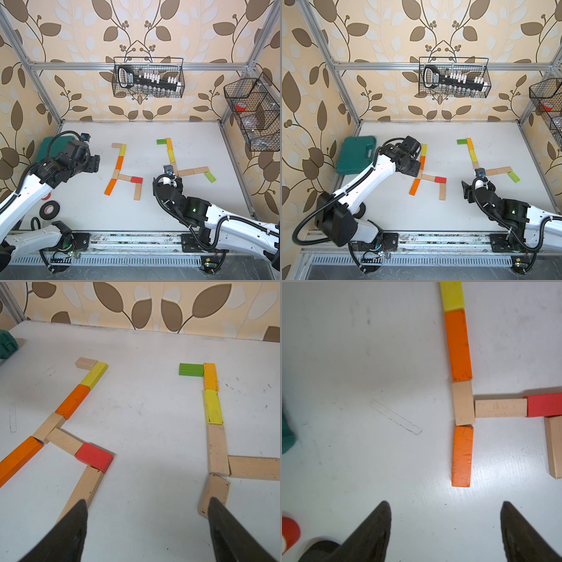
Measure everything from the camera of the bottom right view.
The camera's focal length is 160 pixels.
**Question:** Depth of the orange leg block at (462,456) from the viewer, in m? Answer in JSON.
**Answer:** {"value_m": 0.235}

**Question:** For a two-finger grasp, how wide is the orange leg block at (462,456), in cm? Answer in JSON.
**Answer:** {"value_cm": 2.8}

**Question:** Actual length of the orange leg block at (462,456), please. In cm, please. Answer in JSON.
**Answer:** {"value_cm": 8.9}

